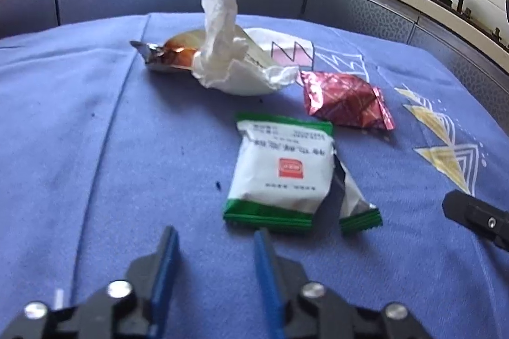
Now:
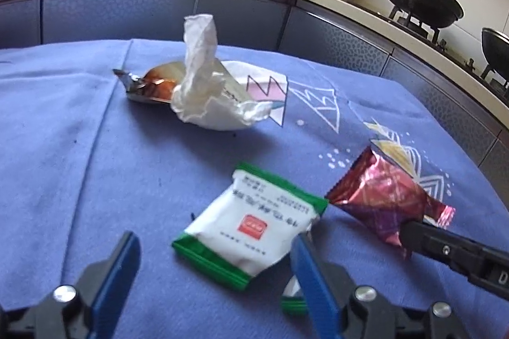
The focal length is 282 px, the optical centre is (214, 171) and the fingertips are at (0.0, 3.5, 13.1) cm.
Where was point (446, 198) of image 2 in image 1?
[481, 168]
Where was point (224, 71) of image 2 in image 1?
[247, 37]
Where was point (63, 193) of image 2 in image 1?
[80, 167]
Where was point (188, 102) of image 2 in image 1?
[210, 67]
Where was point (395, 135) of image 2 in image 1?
[427, 101]
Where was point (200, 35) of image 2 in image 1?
out of view
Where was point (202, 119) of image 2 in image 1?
[225, 83]
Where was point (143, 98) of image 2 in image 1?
[163, 66]
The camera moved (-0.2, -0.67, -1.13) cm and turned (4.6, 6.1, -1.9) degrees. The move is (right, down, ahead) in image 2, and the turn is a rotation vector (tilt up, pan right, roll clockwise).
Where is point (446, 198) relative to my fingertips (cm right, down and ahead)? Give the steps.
Match in image 1: (481, 168)
Lens distortion: too large to triangulate
Depth: about 21.5 cm
Right of the camera: about 23.6 cm
Down from the camera: about 2.8 cm
Offset = (right, down, depth) - fingertips = (23.6, 2.8, 21.5) - (0.0, 3.5, 13.1) = (23.6, -0.7, 8.4) cm
Is that point where the fingertips would close? no
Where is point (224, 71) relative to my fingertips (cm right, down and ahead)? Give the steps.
Match in image 1: (247, 37)
Lens distortion: too large to triangulate
Depth: about 28.7 cm
Right of the camera: about 1.0 cm
Down from the camera: about -10.6 cm
Offset = (right, down, depth) - fingertips = (1.0, -10.6, 28.7) - (0.0, 3.5, 13.1) = (1.0, -14.1, 15.6) cm
Is that point where the fingertips would close? no
